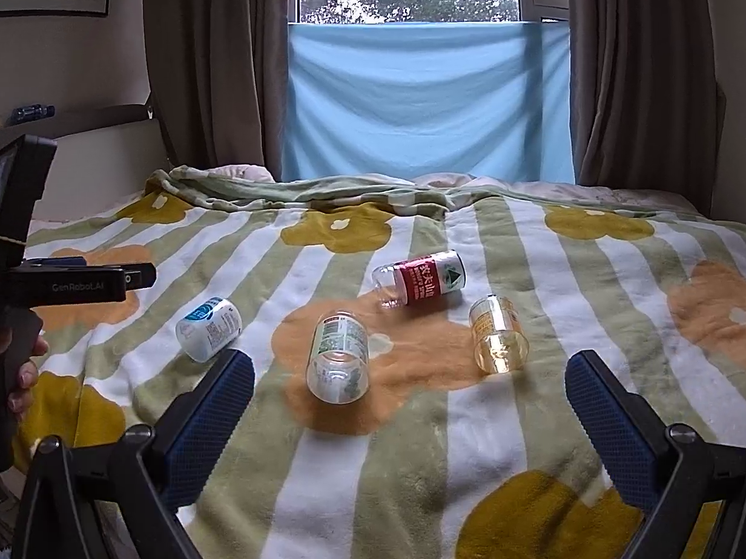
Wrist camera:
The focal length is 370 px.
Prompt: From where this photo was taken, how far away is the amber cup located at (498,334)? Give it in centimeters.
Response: From the viewpoint of this photo, the amber cup located at (498,334) is 38.3 centimeters away.

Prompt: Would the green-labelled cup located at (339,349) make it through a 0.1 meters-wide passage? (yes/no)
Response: yes

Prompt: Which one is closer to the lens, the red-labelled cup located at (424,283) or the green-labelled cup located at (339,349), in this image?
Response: Comparing the red-labelled cup located at (424,283) with the green-labelled cup located at (339,349), the nearer to the camera is the green-labelled cup.

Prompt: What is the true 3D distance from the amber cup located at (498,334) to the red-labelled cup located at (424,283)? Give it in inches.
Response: The distance from the amber cup located at (498,334) to the red-labelled cup located at (424,283) is 6.0 inches.

